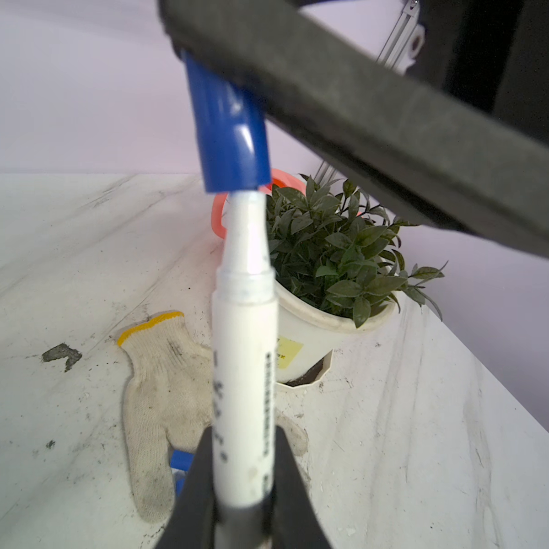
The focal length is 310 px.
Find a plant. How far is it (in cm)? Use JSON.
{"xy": [334, 252], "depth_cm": 25.2}
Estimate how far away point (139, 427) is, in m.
0.269
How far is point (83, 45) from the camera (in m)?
0.362
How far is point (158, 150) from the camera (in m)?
0.507
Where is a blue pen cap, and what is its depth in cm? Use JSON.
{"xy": [231, 126], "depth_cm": 5.2}
